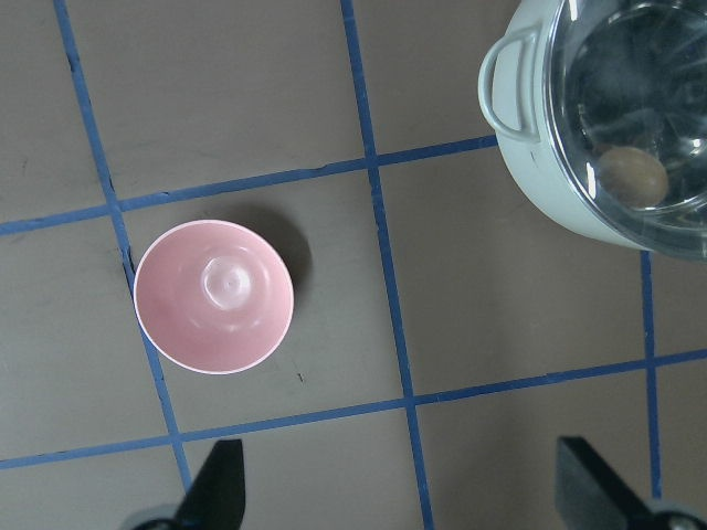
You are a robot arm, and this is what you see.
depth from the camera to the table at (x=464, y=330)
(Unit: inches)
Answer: 19.3 in
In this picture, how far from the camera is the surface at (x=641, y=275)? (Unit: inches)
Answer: 18.9 in
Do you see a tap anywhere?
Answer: no
